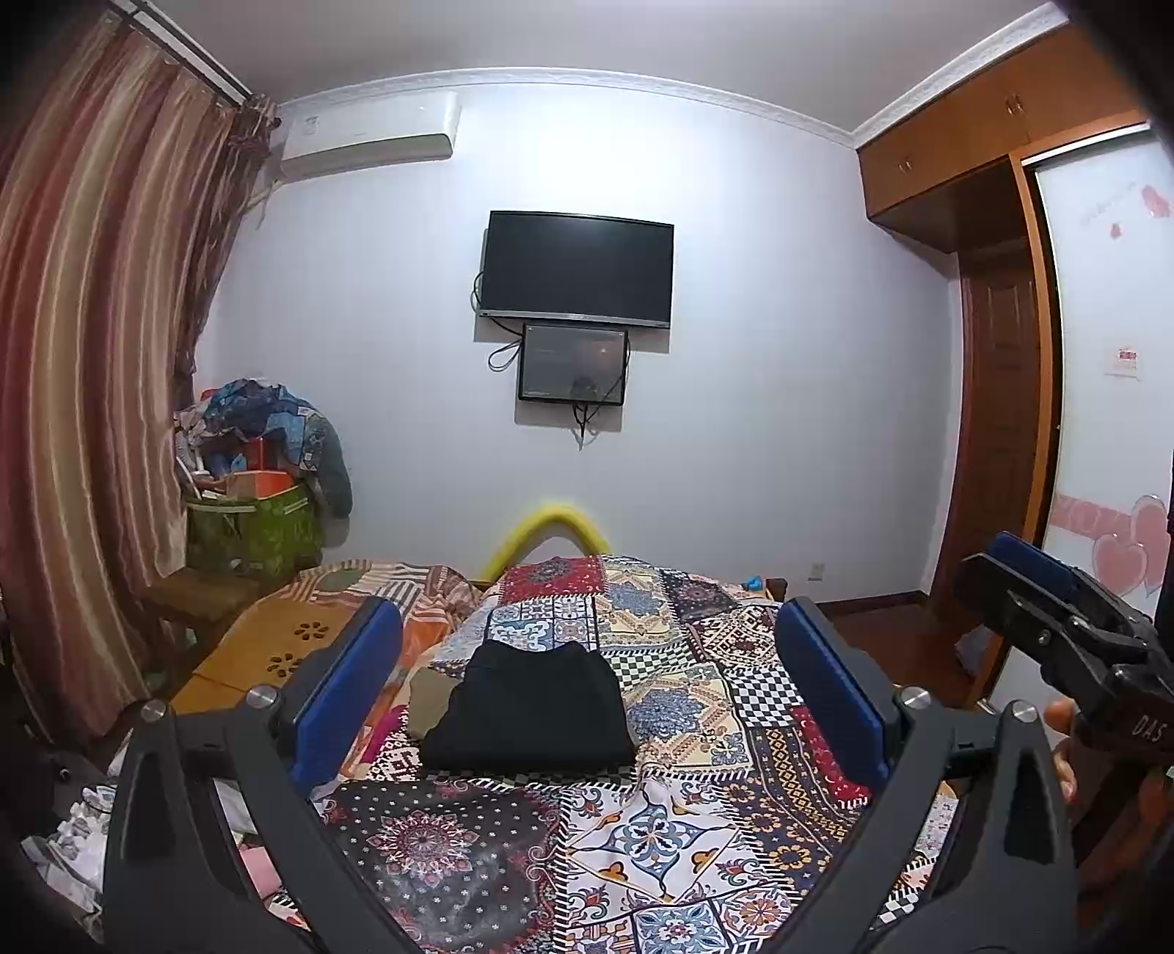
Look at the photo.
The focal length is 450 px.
**Question:** If the green bag @ (254, 530) were knocked straight sideways toward the farther of the photo's left and right edges, which edge would it head for, right or left?
**Answer:** right

**Question:** To hold on to the part of the green bag @ (254, 530) with a single half-width crop, which side should I cut away, left or right?
**Answer:** right

